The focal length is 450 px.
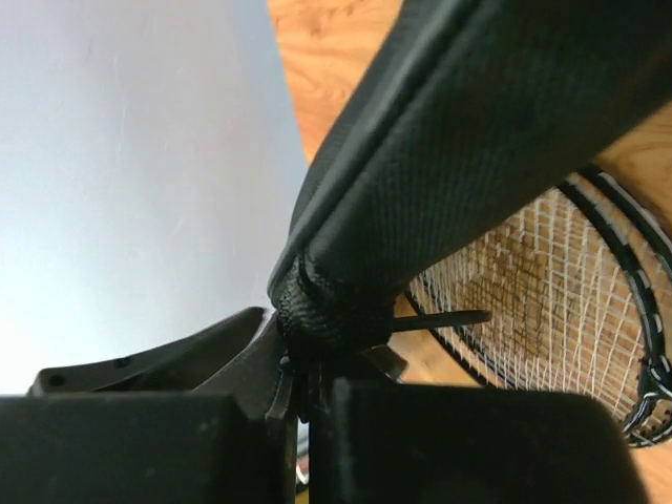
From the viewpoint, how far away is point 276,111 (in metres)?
0.576

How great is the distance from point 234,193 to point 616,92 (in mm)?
574

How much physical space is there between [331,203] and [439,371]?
41.7 cm

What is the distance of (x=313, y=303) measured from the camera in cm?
9.8

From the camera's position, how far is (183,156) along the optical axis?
1.810 feet

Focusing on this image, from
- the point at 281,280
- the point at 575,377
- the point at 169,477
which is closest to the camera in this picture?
the point at 169,477

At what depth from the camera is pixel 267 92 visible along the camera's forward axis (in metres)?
0.561

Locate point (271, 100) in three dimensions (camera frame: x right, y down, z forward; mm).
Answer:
(-83, -193, 566)

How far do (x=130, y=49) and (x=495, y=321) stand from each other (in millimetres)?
458

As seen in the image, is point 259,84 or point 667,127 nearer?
point 667,127

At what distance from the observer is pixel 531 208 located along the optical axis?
25.0 cm

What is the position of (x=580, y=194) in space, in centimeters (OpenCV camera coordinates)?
(11.1, -2.6, 21.2)

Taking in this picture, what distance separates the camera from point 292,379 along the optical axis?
0.266ft

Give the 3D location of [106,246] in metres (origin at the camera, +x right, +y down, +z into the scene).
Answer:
(-0.294, -0.007, 0.557)

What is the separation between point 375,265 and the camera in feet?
0.301

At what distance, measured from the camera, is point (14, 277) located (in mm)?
522

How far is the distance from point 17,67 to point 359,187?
1.706ft

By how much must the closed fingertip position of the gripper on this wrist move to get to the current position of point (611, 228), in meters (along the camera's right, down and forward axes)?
(0.136, -0.027, 0.054)

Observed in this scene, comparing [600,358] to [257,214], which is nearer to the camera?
[600,358]

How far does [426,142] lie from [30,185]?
21.97 inches

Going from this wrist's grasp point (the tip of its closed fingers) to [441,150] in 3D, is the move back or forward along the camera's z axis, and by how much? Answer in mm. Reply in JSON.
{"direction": "back", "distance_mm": 79}

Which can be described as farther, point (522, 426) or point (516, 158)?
point (516, 158)

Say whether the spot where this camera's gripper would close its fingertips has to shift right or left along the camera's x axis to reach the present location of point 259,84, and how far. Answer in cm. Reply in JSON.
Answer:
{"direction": "left", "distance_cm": 7.8}

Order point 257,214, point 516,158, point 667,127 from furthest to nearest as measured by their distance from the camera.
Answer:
point 257,214 > point 667,127 > point 516,158

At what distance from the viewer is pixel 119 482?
0.095 ft

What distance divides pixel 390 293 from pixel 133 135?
1.663 ft

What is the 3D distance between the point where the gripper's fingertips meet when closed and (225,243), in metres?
0.504
